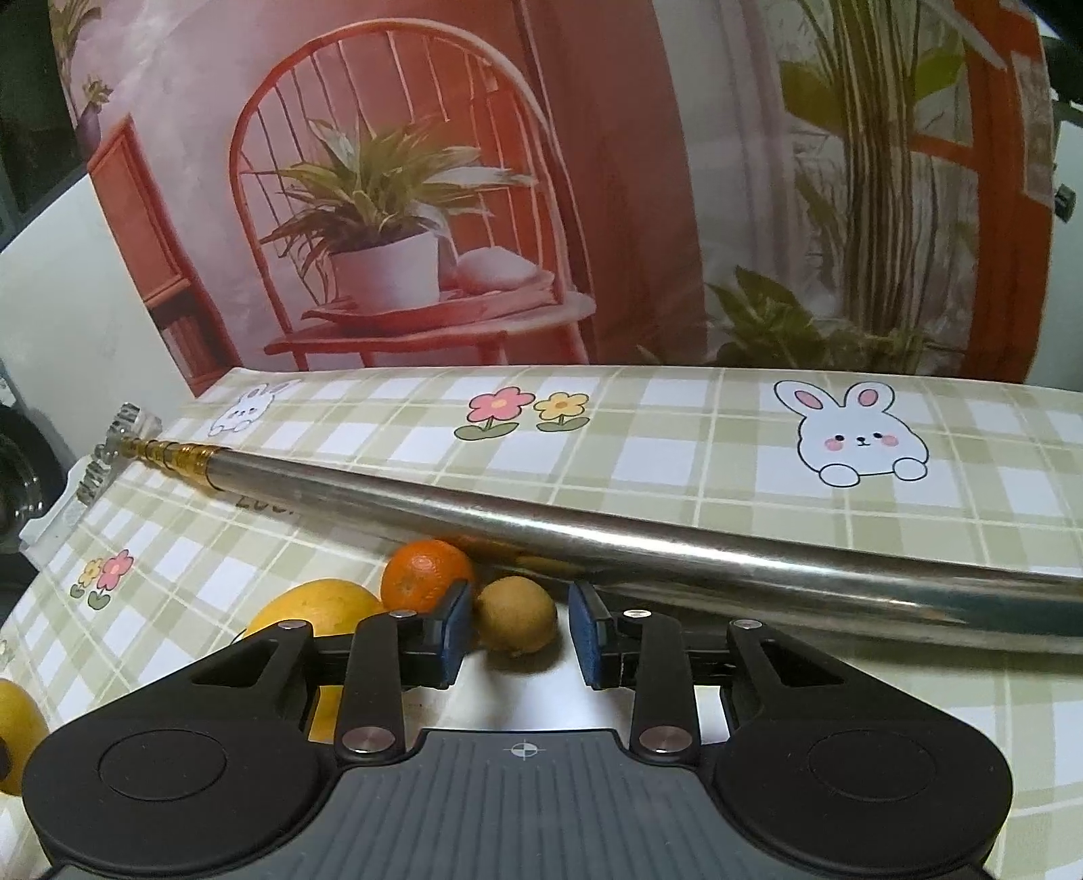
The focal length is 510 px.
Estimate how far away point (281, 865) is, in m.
0.035
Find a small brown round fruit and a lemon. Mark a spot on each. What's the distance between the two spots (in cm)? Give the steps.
Small brown round fruit: at (513, 609), depth ~ 15.6 cm
Lemon: at (332, 603), depth ~ 14.9 cm
Offset across the image ~ 5.7 cm
Depth offset = 15.6 - 14.9 = 0.7 cm
Straight-line distance = sqrt(offset across the image**2 + depth offset**2) = sqrt(5.7**2 + 0.7**2) = 5.7 cm
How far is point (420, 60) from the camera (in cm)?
34.5
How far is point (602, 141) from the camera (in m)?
0.371
